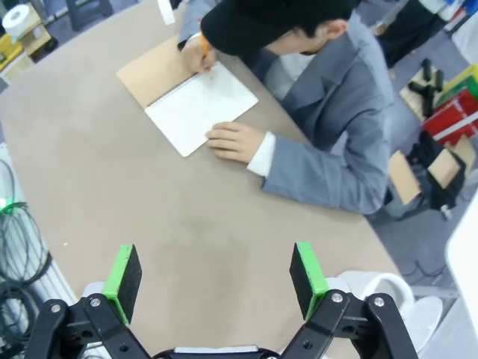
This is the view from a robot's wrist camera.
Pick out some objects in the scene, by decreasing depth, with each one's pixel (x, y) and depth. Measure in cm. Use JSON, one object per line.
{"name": "cardboard box", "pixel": [464, 149], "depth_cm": 139.4}
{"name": "red box", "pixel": [458, 117], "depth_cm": 137.8}
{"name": "cardboard box", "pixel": [39, 36], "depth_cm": 131.1}
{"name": "cardboard box", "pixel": [407, 187], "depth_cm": 114.5}
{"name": "cardboard box", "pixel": [444, 167], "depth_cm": 114.5}
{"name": "open notebook", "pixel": [184, 105], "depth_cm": 56.0}
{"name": "white tape roll", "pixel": [361, 284], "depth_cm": 41.6}
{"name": "black cap", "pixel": [232, 27], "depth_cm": 33.3}

